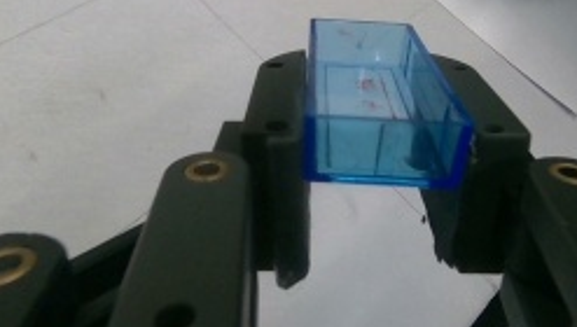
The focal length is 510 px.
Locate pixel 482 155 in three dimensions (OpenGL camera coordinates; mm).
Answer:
(33, 1, -84)

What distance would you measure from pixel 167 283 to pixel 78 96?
0.522 feet

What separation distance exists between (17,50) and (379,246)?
15.9 cm

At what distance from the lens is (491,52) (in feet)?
0.780

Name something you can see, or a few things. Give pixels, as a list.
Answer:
- blue cap (374, 106)

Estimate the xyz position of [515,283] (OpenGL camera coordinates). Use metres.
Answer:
(0.039, -0.021, -0.085)

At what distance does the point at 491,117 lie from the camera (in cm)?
9.1

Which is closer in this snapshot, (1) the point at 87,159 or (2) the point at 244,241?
(2) the point at 244,241

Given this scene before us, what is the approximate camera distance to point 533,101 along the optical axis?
22.8 centimetres

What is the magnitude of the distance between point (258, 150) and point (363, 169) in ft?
0.063

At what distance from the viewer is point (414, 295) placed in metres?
0.182

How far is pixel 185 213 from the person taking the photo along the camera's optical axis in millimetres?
72

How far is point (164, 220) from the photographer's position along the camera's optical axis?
0.071 metres

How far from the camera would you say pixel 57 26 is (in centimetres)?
21.2

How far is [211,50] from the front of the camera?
217 mm

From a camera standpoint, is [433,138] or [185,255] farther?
[433,138]

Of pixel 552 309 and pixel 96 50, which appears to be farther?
pixel 96 50

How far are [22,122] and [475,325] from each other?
0.182 m
